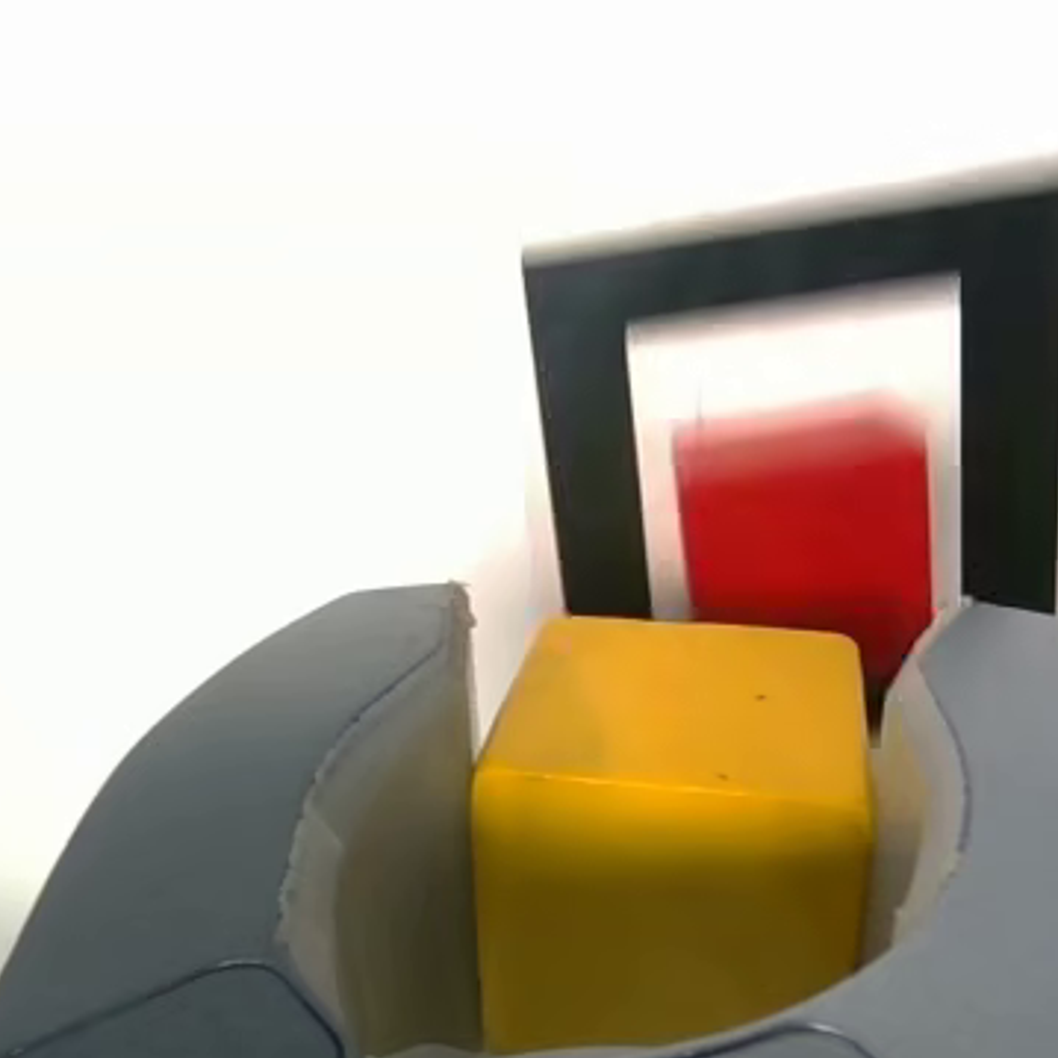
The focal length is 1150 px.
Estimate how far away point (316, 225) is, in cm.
22.1
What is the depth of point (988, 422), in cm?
21.7
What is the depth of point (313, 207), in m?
0.22
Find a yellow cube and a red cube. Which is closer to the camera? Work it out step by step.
Yellow cube: pixel (670, 788), depth ≈ 11.6 cm
Red cube: pixel (803, 508), depth ≈ 19.0 cm
Compare the depths: 11.6 < 19.0
Answer: yellow cube
